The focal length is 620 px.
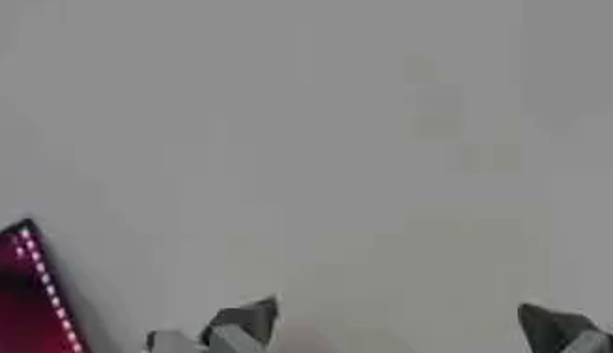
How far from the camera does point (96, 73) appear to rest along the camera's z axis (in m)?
0.78

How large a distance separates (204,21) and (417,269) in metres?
0.38

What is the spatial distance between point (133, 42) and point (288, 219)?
0.28 metres

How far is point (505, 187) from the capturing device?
0.68 metres

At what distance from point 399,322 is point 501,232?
0.17 metres

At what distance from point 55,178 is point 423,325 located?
501mm

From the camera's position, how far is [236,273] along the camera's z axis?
78.8cm

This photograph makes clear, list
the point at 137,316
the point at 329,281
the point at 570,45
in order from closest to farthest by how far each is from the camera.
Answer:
the point at 570,45, the point at 329,281, the point at 137,316

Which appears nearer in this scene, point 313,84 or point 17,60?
point 313,84

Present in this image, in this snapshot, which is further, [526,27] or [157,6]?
[157,6]

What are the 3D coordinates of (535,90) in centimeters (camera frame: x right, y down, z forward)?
(24.9, -9.3, 64.5)

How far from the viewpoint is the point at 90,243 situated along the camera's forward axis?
83.3 cm

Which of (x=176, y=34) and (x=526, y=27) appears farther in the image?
(x=176, y=34)

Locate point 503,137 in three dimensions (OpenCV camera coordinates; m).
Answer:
(0.220, -0.044, 0.666)

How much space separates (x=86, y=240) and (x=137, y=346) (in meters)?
0.16

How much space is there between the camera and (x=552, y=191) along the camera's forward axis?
666 millimetres

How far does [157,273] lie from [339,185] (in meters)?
0.27

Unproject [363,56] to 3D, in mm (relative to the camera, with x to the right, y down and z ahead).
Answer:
(65, -134, 686)

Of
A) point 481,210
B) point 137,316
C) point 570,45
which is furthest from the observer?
point 137,316

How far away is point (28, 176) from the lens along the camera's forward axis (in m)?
0.83

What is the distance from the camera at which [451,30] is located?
0.65 metres

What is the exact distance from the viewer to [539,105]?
25.51 inches

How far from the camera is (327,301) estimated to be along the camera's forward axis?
765 mm
